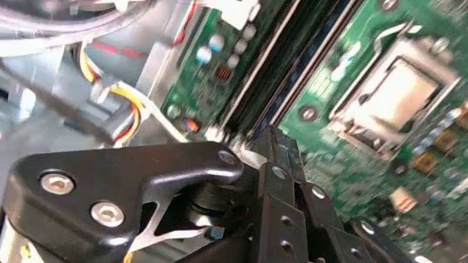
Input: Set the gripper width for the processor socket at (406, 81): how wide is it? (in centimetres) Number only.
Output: 6.7
